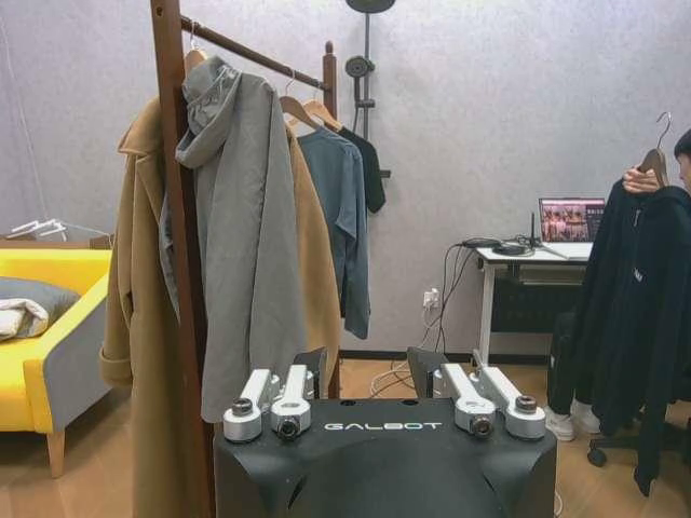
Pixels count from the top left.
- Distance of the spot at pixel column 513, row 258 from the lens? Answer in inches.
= 76.2
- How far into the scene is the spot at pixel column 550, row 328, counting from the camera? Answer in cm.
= 231.1
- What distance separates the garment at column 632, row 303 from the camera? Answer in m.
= 1.157
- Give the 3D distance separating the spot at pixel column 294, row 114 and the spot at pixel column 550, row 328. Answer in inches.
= 72.5
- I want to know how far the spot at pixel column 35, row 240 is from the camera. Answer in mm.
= 2495
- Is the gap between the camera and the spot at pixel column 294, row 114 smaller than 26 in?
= No.
